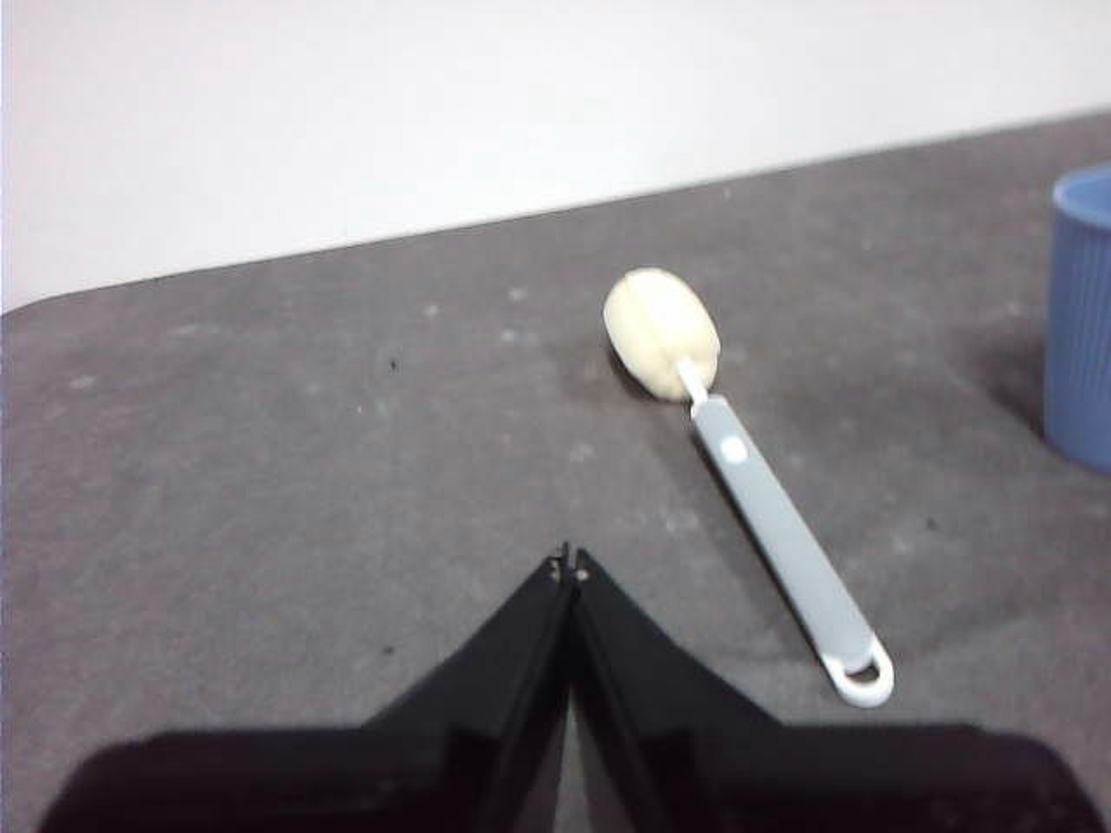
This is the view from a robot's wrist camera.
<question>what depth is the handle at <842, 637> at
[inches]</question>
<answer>Somewhere near 10.4 in.</answer>
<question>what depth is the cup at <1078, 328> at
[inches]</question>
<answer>Somewhere near 12.6 in.</answer>
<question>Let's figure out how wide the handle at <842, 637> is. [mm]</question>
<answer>It measures about 19 mm.</answer>
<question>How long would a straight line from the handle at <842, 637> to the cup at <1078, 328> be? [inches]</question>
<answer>Roughly 6.6 in.</answer>
